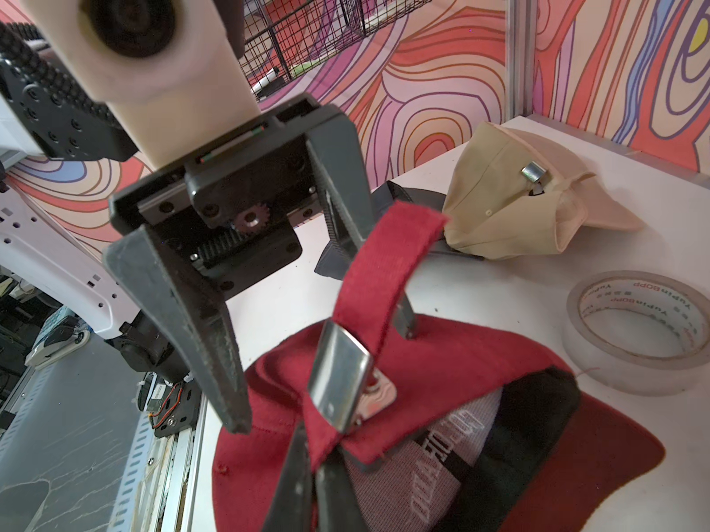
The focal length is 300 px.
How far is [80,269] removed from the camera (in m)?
0.33

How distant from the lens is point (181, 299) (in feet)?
0.33

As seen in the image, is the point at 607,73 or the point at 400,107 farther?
the point at 400,107

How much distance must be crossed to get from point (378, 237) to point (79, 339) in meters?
0.88

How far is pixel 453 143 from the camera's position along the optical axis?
709 millimetres

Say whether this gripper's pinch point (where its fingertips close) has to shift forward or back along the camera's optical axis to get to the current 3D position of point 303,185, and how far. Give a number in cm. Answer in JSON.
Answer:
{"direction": "forward", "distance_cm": 6.9}

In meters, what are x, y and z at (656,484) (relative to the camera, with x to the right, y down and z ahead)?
(0.228, 0.156, 0.260)

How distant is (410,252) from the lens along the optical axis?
78mm

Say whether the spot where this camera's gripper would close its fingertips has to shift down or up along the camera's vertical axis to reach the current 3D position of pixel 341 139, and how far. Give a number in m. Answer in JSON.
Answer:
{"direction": "up", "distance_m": 0.101}

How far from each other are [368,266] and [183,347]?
0.227 ft

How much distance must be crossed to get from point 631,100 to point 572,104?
103mm

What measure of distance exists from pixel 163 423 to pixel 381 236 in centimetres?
50.0

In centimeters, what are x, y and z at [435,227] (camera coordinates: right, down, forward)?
(1.9, -0.9, 7.7)

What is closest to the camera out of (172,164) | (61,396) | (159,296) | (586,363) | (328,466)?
(328,466)

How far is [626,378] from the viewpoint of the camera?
296 millimetres

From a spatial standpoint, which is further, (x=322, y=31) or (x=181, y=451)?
(x=322, y=31)

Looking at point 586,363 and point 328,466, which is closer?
point 328,466

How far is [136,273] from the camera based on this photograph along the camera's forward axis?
0.10 meters

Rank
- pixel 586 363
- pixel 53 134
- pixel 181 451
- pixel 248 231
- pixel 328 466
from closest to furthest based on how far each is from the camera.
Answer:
1. pixel 328 466
2. pixel 248 231
3. pixel 53 134
4. pixel 586 363
5. pixel 181 451

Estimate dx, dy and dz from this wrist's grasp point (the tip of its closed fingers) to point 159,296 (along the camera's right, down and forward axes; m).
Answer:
(-0.059, -0.040, 0.005)

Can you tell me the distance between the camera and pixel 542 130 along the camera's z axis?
2.004ft

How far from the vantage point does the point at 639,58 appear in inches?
18.26

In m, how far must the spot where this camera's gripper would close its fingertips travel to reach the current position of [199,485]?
0.38

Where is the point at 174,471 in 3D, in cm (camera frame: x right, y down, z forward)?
(-24.2, 25.6, 37.1)

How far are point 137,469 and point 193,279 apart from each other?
44.5cm

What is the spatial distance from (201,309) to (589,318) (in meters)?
0.40

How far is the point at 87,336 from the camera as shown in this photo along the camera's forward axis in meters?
0.64
